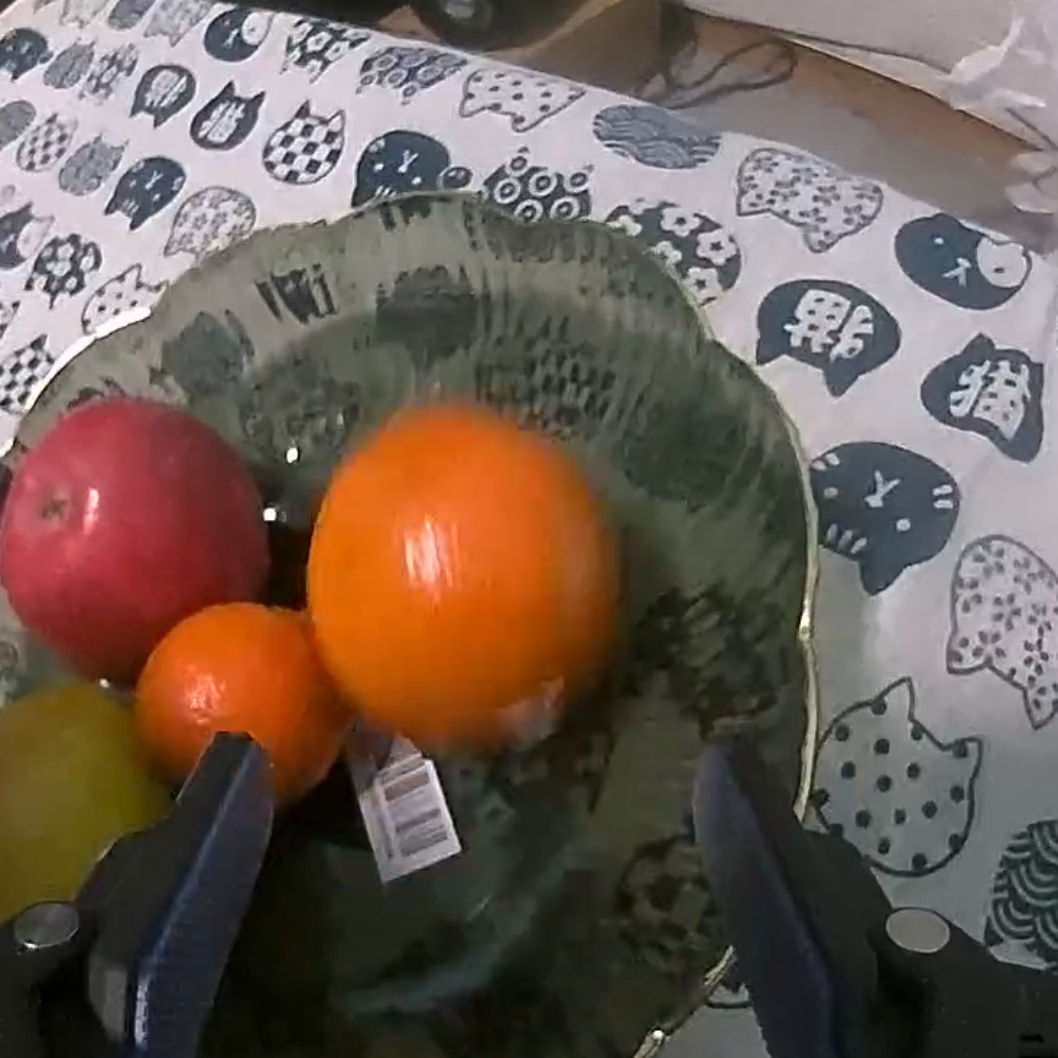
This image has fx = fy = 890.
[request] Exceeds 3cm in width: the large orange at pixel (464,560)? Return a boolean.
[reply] true
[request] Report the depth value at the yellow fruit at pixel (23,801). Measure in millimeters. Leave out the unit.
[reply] 164
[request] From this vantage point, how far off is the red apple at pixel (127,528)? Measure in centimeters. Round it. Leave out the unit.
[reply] 20
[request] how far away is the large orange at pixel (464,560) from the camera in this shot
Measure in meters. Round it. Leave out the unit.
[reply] 0.15
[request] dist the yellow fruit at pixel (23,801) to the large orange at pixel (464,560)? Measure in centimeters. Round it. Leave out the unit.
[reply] 11
